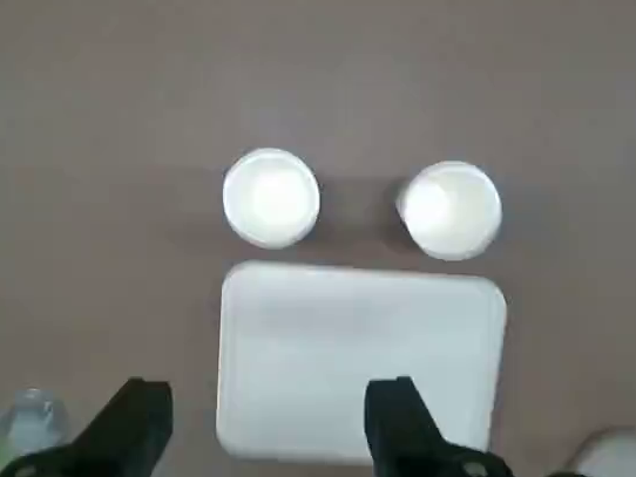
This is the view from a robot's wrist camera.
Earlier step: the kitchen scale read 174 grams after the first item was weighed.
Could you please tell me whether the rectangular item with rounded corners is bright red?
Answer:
No, it is white.
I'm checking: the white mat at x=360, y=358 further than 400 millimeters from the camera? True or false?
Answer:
True
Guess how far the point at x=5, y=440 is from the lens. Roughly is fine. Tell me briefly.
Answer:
It's about 424 millimeters away.
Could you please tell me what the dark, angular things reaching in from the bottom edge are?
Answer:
The gripper's fingers.
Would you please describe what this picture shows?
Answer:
Two round white cups and a white rectangular tray-like item sit on a brownish-grey surface, with black gripper fingers at the bottom and other objects partly visible in the lower corners.
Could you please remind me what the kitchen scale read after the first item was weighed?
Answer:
174 grams.
